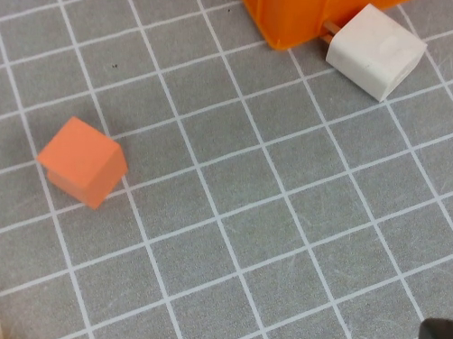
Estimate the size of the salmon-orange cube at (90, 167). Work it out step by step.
Actual size: about 4.8 cm
Opposite edges: (53, 137), (113, 186)
Apparent size = sqrt((113 - 53)^2 + (186 - 137)^2) = 77 px
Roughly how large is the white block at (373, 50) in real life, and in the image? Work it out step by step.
Actual size: about 6.0 cm
Opposite edges: (343, 27), (406, 75)
Apparent size = sqrt((406 - 343)^2 + (75 - 27)^2) = 79 px
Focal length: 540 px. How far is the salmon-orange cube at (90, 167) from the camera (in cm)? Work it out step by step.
Depth = focal length * actual size / apparent size = 540 * 4.8 / 77 = 33.7 cm
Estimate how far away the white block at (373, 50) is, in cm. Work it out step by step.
Depth = focal length * actual size / apparent size = 540 * 6.0 / 79 = 41.0 cm
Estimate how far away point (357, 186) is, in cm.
39.6
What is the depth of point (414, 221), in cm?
38.8
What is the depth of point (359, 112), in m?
0.419
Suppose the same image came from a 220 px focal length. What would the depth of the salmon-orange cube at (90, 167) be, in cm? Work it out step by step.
Depth = focal length * actual size / apparent size = 220 * 4.8 / 77 = 13.7 cm
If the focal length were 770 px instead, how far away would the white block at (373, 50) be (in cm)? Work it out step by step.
Depth = focal length * actual size / apparent size = 770 * 6.0 / 79 = 58.5 cm
